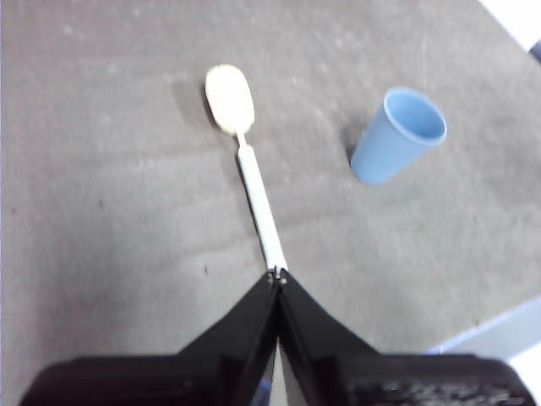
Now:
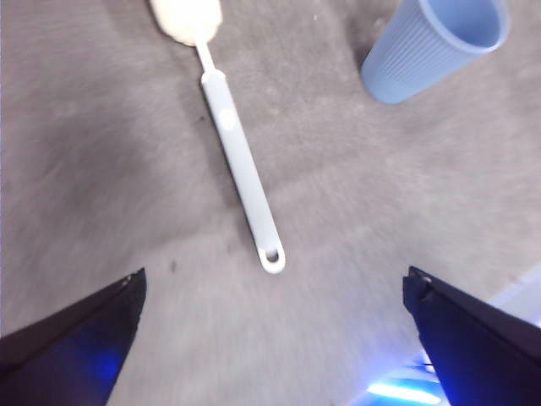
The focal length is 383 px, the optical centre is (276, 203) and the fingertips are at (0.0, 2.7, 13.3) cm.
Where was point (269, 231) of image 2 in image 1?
[277, 253]
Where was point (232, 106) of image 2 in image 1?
[257, 170]
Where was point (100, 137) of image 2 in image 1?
[166, 182]
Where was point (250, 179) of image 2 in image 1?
[266, 218]
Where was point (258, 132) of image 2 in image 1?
[273, 191]
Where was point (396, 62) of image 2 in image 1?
[373, 152]
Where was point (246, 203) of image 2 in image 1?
[261, 234]
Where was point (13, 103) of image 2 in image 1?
[112, 156]
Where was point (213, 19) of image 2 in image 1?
[249, 118]
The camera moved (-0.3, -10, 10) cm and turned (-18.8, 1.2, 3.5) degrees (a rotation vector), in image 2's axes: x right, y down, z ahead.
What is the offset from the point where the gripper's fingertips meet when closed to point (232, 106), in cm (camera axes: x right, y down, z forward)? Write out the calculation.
Same point in image 1: (257, 170)
Lens distortion: small
Corrected for the turn = (257, 170) rotated by (18.8, -1.2, -3.5) degrees = (241, 36)
Disparity in y = 36 − 106 = -70 px
Pixels from centre = 36 − 203 = -167 px
Depth = (focal length × move down − pixels from centre × move ahead) / disparity = (383 × (-10) − (-167) × 10) / (-70) = (-3830 − (-1670)) / (-70) = -2160 / (-70) = 30.9 cm
Right of the camera = (x − centre x) × depth / focal length = (232 − 276) × 30.9 / 383 = -3.5 cm
Down from the camera = (y − centre y) × depth / focal length = (106 − 203) × 30.9 / 383 = -7.8 cm
Offset = (right, down, depth) − fingertips = (-3.5, -7.8, 30.9) − (0.0, 2.7, 13.3) = (-3.5, -10.5, 17.6) cm
Between the fingers? no
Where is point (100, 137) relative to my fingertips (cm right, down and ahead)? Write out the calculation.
Same point in image 1: (166, 182)
Lens distortion: small
Corrected for the turn = (166, 182) rotated by (18.8, -1.2, -3.5) degrees = (144, 56)
Disparity in y = 56 − 137 = -81 px
Pixels from centre = 56 − 203 = -147 px
Depth = (focal length × move down − pixels from centre × move ahead) / disparity = (383 × (-10) − (-147) × 10) / (-81) = (-3830 − (-1470)) / (-81) = -2360 / (-81) = 29.1 cm
Right of the camera = (x − centre x) × depth / focal length = (100 − 276) × 29.1 / 383 = -13.4 cm
Down from the camera = (y − centre y) × depth / focal length = (137 − 203) × 29.1 / 383 = -5.0 cm
Offset = (right, down, depth) − fingertips = (-13.4, -5.0, 29.1) − (0.0, 2.7, 13.3) = (-13.4, -7.7, 15.8) cm
Between the fingers? no
